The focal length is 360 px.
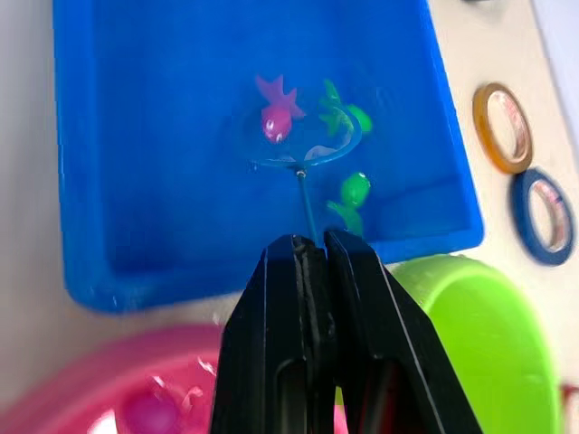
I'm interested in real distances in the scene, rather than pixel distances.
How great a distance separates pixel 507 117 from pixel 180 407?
428mm

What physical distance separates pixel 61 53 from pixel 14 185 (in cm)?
6.0

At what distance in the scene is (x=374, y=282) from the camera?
66 millimetres

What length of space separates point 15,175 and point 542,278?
1.434 ft

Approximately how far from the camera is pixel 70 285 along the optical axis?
0.352ft

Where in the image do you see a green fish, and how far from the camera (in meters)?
(340, 113), 0.224 meters

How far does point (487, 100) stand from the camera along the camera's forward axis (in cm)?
38.2

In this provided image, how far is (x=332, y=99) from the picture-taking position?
0.737 ft

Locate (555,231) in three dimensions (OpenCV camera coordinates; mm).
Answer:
(295, 19, 387)

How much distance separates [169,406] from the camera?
14.4cm

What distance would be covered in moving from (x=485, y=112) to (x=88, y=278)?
39.9 cm

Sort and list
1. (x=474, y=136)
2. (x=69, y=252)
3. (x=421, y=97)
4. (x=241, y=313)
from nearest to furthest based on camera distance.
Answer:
(x=241, y=313) → (x=69, y=252) → (x=421, y=97) → (x=474, y=136)

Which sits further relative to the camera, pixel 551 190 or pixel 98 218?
pixel 551 190

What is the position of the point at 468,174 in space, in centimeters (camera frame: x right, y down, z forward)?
(10.4, -2.3, 20.4)

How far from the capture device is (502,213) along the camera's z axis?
1.160ft

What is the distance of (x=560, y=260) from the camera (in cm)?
37.8

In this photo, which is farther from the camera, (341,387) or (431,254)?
(431,254)

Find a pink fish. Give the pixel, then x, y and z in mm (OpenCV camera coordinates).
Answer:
(274, 111), at (-8, -60, 208)

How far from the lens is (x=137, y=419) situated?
0.444 feet

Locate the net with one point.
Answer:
[304,149]
